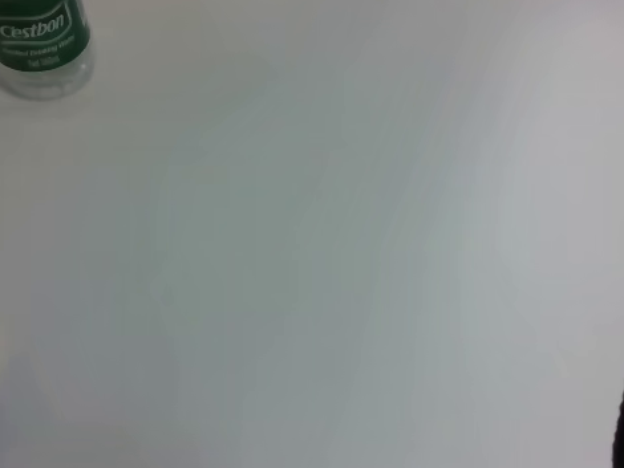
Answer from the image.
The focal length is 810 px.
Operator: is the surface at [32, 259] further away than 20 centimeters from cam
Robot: Yes
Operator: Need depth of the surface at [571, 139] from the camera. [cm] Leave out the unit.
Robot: 46.5
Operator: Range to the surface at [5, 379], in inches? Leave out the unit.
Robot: 13.5
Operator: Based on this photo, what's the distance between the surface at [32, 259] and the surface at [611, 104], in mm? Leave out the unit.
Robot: 338
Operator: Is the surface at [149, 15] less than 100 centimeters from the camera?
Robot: Yes
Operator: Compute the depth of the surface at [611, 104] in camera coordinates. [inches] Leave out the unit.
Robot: 19.1
